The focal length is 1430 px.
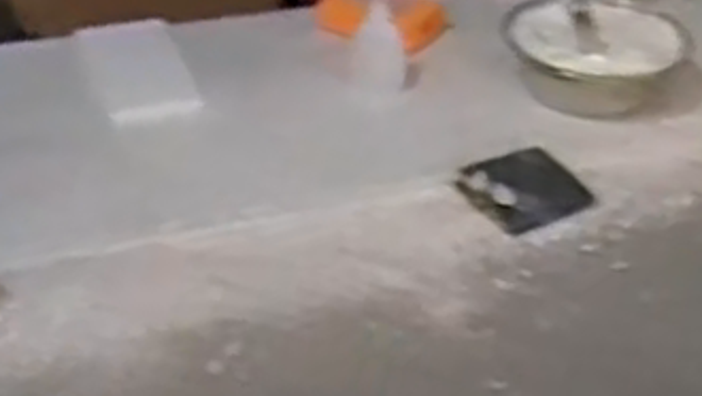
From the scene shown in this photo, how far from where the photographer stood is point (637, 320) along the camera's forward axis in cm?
95.4

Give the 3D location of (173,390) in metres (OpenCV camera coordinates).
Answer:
(-0.107, 0.116, 0.865)

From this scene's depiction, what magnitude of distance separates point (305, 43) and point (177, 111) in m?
0.142

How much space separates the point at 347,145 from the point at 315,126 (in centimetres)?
3.3

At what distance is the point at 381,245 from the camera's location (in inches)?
38.97

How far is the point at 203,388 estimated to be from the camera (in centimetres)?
86.9

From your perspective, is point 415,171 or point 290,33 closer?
point 415,171

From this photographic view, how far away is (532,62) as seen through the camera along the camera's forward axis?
1178 millimetres

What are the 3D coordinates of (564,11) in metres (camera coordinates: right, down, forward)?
(0.176, -0.153, 1.172)

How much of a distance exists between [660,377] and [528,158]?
245 mm

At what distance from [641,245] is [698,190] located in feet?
0.314

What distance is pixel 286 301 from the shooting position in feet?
3.083

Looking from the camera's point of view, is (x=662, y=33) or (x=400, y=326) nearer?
(x=400, y=326)

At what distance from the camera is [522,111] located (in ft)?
3.835

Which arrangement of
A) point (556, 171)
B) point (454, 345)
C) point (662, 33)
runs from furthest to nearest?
point (662, 33), point (556, 171), point (454, 345)

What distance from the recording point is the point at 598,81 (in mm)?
1150

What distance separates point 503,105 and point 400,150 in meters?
0.100

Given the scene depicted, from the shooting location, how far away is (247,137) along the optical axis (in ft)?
3.767

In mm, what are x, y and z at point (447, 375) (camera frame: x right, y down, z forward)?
(61, 112, 897)

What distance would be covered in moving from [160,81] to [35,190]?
18.1cm

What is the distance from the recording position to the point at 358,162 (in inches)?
44.48

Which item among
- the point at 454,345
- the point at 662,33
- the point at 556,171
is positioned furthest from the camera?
the point at 662,33

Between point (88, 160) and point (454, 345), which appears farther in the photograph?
point (88, 160)
